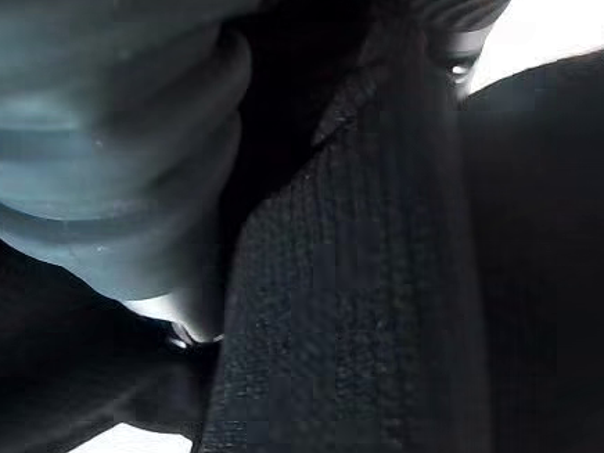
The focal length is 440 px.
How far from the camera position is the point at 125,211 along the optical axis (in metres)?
0.057

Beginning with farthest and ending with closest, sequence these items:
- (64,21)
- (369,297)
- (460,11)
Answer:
1. (460,11)
2. (369,297)
3. (64,21)

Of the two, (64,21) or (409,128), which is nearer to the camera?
(64,21)

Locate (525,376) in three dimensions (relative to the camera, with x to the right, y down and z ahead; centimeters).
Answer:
(3.2, 2.2, 6.3)

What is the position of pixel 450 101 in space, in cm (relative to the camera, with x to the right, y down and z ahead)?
(2.6, -2.1, 8.2)

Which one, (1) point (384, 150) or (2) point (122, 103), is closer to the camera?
(2) point (122, 103)

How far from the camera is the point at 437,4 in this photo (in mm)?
83

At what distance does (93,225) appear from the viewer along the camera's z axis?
5.7cm

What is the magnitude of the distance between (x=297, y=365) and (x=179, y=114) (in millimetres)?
37

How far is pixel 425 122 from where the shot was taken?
7.6 centimetres

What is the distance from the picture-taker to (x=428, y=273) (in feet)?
0.206

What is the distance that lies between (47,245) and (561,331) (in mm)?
75

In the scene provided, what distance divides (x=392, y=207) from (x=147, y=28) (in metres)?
0.040

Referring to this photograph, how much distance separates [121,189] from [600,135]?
0.085m

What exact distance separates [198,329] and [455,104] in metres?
0.061

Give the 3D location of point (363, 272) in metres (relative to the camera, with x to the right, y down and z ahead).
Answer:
(0.009, 0.007, 0.064)

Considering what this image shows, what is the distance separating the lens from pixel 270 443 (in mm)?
55

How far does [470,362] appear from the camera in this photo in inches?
2.32

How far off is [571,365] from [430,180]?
0.034 m

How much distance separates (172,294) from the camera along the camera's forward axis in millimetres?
68

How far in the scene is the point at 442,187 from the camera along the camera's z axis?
0.071m

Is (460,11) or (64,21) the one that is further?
(460,11)

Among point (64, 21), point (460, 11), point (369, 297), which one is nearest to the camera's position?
point (64, 21)
